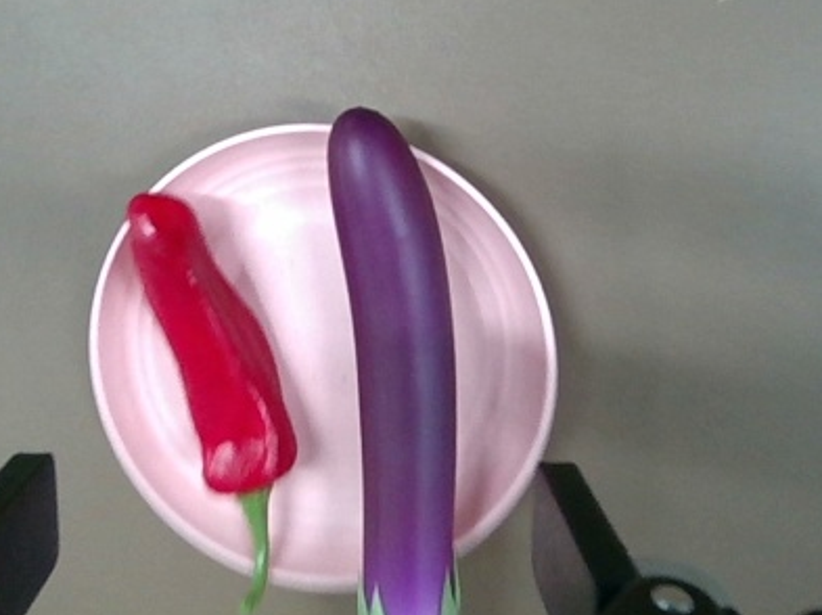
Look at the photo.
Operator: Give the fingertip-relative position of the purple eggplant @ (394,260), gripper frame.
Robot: Right: 1.1 in / up: 1.1 in / forward: 5.3 in.
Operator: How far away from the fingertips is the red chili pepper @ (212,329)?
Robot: Approximately 6.7 in.
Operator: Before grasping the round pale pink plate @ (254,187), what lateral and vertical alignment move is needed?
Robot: Left: 1.2 in / up: 2.0 in.
